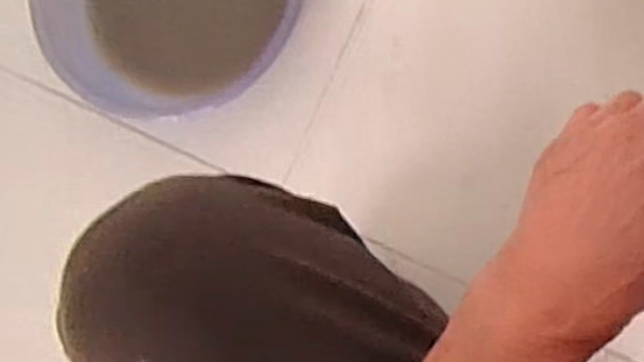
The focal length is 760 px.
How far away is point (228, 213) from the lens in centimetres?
39.2

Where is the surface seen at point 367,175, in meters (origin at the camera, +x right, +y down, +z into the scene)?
(0.050, -0.006, 0.806)

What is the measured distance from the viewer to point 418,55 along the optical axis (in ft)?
2.62

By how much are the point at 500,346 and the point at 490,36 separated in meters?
0.54

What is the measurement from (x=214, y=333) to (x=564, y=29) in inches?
20.77

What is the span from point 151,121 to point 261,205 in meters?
0.49

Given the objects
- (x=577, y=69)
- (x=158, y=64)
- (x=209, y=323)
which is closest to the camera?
(x=209, y=323)

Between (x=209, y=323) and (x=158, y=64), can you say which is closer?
(x=209, y=323)

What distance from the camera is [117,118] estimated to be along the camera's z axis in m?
0.87

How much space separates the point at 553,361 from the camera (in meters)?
0.28

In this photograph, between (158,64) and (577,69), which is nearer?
(577,69)

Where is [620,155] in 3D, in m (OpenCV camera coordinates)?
(0.120, -0.010, 0.292)

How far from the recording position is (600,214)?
285 mm

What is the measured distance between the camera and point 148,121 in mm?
859

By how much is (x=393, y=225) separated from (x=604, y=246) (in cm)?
51.2

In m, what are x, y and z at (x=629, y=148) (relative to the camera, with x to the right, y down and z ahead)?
(0.124, -0.013, 0.292)

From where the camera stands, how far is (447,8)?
784 mm

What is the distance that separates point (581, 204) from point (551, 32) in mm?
508

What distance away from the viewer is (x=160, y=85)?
855mm

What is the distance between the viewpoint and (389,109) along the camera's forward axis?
80.8 centimetres

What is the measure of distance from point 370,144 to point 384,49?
102 millimetres

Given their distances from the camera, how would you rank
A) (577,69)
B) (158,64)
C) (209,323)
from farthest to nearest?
(158,64) > (577,69) > (209,323)
